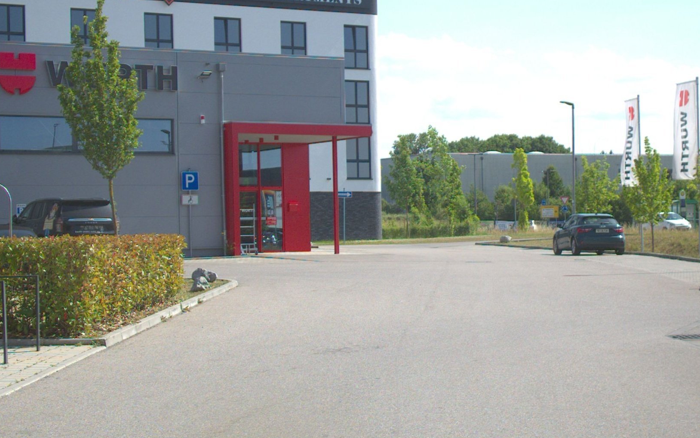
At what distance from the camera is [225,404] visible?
37.2 feet

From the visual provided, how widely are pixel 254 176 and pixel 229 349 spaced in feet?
107

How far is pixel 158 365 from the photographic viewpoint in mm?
14283

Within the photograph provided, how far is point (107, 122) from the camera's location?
3081 cm

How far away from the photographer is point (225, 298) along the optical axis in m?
25.2

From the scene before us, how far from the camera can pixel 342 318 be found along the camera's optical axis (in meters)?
20.4

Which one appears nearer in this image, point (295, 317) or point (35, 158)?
point (295, 317)

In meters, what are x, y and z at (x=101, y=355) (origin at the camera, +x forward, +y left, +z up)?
(15.09, 2.55, -1.39)

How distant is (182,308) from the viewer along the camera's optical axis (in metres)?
21.5

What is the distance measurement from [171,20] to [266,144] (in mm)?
27942

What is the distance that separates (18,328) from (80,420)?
21.0ft

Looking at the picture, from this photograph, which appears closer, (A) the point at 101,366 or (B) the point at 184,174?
(A) the point at 101,366

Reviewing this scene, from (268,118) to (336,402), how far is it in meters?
38.2

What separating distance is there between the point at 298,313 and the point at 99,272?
222 inches

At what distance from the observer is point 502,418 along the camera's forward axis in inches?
420

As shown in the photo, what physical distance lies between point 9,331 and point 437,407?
22.8 feet

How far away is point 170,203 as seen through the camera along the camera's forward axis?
156 ft

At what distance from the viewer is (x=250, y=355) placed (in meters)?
15.2

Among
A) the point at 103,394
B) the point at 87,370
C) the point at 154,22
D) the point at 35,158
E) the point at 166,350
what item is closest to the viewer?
the point at 103,394

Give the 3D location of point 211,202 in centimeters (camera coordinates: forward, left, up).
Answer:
(4798, 450, 53)

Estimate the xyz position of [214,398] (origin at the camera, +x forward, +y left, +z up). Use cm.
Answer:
(1161, 107, -141)

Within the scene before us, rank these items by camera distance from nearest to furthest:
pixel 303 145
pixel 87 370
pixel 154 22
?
pixel 87 370 < pixel 303 145 < pixel 154 22
